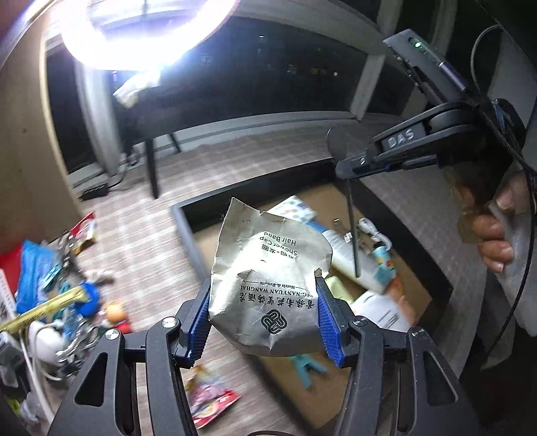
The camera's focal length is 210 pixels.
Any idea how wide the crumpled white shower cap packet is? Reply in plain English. The crumpled white shower cap packet is roughly 6 centimeters across.
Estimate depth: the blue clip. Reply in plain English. The camera is separated from the blue clip by 20 centimeters.
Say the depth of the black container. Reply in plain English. The z-distance from the camera to the black container is 24 centimeters.
